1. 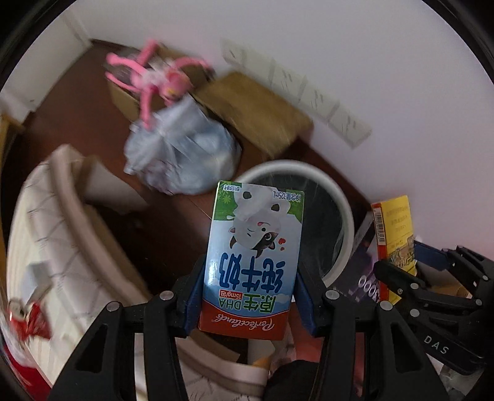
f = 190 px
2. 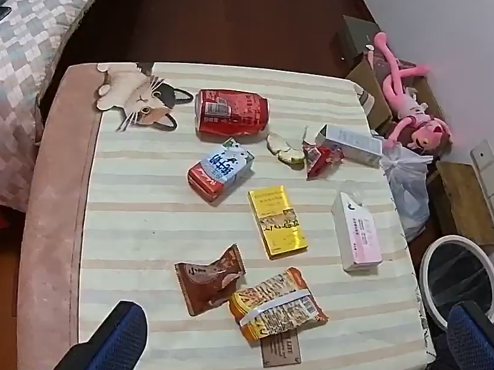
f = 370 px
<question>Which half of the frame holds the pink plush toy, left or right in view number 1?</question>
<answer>Left.</answer>
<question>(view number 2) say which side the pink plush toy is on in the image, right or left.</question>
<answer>Right.</answer>
